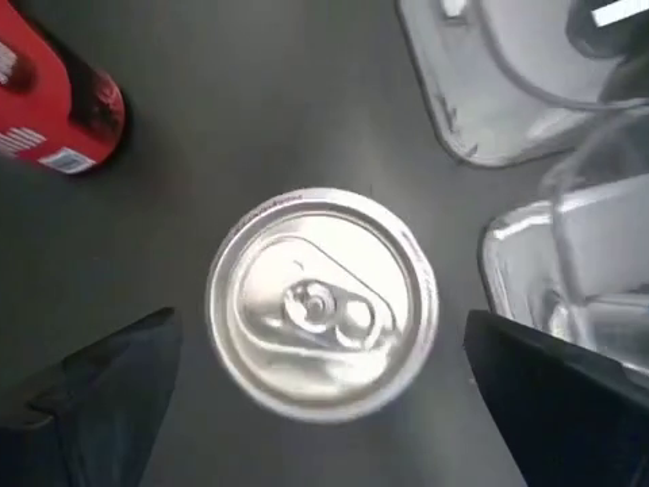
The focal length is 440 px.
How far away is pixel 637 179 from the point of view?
23.1 centimetres

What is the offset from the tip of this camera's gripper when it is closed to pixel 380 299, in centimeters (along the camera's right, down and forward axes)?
(1.5, -0.4, 0.9)

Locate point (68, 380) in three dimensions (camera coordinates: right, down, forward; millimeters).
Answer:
(-39, 21, 62)

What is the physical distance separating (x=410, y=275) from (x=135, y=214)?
7.13 inches

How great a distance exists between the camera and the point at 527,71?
238mm

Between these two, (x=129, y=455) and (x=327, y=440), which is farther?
(x=327, y=440)

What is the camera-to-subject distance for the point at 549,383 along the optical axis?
0.082 metres

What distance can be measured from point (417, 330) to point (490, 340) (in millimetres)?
23

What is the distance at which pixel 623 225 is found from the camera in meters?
0.229

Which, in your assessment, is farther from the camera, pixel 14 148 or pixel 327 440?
pixel 327 440

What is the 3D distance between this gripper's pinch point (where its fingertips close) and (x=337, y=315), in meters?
0.010

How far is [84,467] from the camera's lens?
6.0 cm

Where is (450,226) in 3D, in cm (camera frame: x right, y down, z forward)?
(6.5, -0.9, 23.3)

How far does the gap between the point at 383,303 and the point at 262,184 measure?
140 mm

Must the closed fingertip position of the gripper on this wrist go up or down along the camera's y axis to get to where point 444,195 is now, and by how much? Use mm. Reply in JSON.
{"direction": "up", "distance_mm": 44}

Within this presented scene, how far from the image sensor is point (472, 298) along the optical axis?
9.02 inches

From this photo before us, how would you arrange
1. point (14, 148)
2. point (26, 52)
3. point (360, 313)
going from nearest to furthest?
point (360, 313)
point (26, 52)
point (14, 148)

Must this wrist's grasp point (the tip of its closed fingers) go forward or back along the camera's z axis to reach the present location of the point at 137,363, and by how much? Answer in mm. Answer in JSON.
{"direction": "back", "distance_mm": 34}

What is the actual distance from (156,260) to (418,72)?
0.177 meters

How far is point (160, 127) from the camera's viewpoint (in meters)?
0.245

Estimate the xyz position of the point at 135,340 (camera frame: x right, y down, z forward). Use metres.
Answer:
(-0.036, 0.018, 0.079)

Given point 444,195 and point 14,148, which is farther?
point 444,195

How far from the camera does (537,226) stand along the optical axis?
0.230 meters

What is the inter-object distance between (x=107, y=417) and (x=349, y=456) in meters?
0.185

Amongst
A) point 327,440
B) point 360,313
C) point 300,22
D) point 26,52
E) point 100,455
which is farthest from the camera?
point 300,22

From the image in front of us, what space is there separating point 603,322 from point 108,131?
27.0 centimetres

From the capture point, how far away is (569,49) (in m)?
0.238
